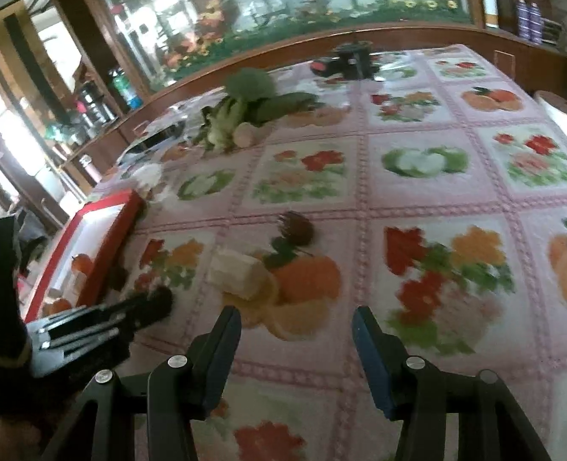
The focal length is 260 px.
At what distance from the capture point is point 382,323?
139 mm

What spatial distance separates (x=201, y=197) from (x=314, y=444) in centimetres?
25.6

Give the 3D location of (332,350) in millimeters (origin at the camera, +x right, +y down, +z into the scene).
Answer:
(28, 70, 139)

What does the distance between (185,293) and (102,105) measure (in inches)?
73.91

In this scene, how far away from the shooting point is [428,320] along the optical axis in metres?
0.129

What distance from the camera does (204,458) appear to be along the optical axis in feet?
0.368

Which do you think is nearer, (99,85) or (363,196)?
(363,196)

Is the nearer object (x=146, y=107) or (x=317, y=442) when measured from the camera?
(x=317, y=442)

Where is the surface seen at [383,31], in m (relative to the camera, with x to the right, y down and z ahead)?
(0.414, -0.861, 0.814)

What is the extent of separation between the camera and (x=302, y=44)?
36.86 inches

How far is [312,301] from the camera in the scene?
16.4 centimetres

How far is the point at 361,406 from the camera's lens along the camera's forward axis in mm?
112

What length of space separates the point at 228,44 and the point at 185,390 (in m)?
1.386

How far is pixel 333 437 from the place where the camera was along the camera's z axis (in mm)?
106

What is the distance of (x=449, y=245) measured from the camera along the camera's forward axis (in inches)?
6.00

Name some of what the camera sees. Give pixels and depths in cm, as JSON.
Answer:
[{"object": "dark red fruit", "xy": [298, 229], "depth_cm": 18.7}, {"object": "counter", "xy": [423, 199], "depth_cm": 18.3}, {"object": "red tray", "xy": [113, 246], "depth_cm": 26.4}, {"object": "pale cut block", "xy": [238, 275], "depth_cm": 16.8}]

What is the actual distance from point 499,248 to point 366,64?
1.184 ft

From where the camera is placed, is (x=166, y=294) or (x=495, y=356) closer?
(x=495, y=356)
